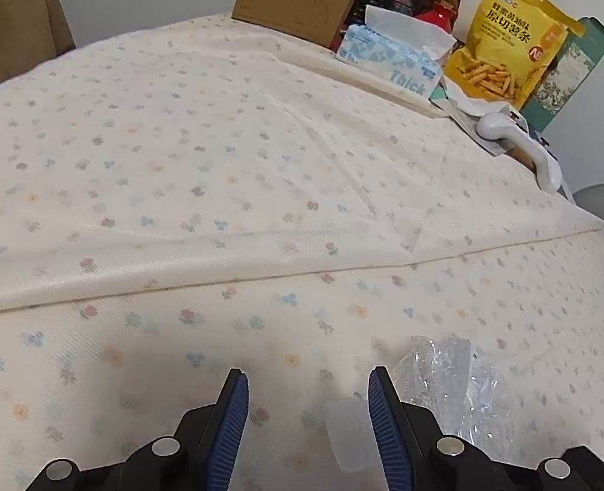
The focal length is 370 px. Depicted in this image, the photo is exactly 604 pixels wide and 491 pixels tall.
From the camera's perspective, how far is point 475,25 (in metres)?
0.575

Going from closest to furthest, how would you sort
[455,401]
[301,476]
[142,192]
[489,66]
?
[301,476], [455,401], [142,192], [489,66]

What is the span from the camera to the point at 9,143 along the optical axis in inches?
7.38

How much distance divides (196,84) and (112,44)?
12.5 cm

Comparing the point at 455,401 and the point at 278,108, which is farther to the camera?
the point at 278,108

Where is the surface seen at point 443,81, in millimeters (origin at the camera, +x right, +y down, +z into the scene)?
(222, -266, 517)

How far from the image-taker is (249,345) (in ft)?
0.526

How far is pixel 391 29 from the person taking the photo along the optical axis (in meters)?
0.426

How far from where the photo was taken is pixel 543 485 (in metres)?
0.054

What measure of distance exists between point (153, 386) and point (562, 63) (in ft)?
3.178

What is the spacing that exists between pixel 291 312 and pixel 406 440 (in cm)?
10.6

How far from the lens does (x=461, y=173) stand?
1.087ft

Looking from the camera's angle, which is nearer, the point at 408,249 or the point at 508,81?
the point at 408,249

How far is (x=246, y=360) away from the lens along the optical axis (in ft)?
0.508

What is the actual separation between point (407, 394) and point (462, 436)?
0.041 meters

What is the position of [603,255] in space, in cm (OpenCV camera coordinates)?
(46.3, 0.0, 42.9)

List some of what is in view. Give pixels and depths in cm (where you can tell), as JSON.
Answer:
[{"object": "crushed clear plastic bottle", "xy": [450, 387]}, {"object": "flowered tablecloth", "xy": [187, 189], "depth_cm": 20.8}, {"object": "cardboard box", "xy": [301, 3], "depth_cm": 44.2}, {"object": "tissue box", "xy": [390, 60], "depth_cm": 42.7}, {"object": "yellow snack bag", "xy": [510, 45], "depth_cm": 55.6}]

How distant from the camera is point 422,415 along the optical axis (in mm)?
88
